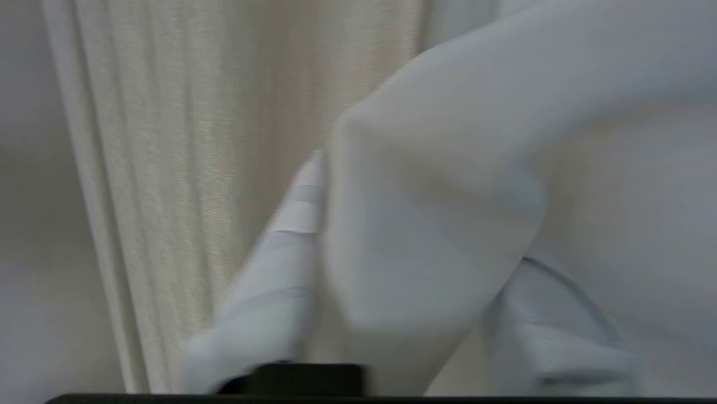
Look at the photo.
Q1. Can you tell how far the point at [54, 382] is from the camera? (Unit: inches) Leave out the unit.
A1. 18.7

